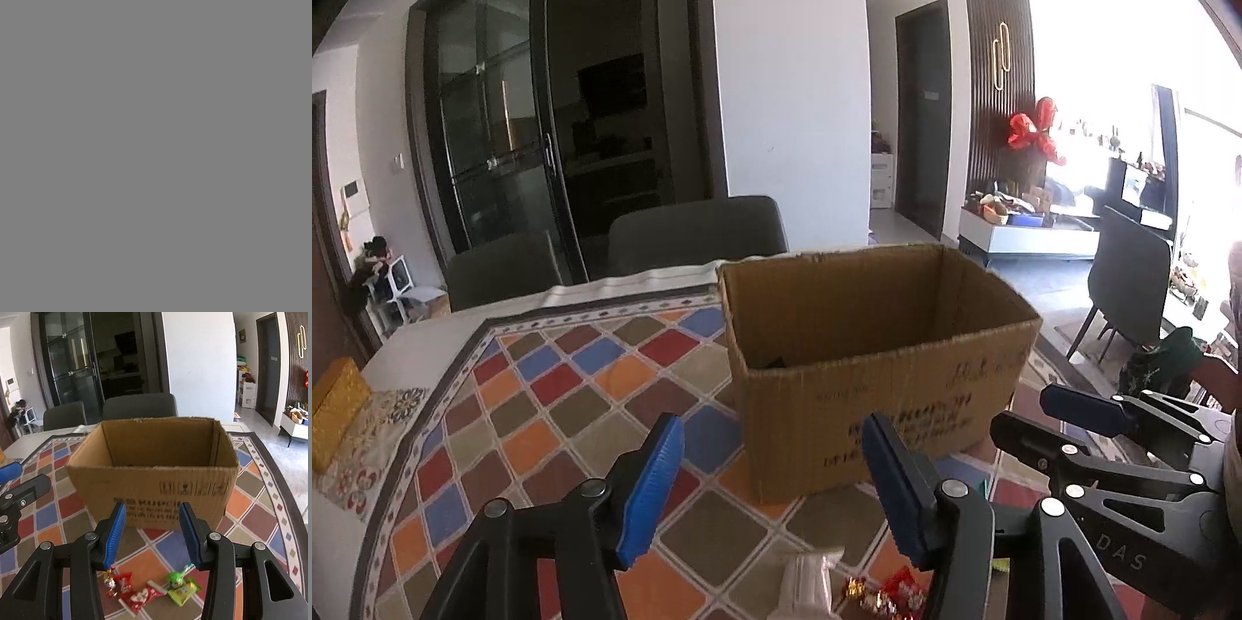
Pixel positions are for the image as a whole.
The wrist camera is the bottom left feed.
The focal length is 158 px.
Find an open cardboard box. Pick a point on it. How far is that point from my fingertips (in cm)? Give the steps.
Where the fingertips would meet: pixel (153, 507), depth: about 12.9 cm
Open cardboard box: pixel (158, 477), depth: about 17.7 cm
Forward = object depth - fingertip depth = 17.7 - 12.9 = 4.8 cm
Right of the fingertips: about 0.5 cm
Down from the fingertips: about -2.1 cm
Straight-line distance = sqrt(forward^2 + right^2 + down^2) = sqrt(4.8^2 + 0.5^2 + (-2.1)^2) = 5.3 cm
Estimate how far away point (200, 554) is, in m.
0.067
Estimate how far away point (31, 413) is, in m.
1.608
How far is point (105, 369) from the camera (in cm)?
303.0
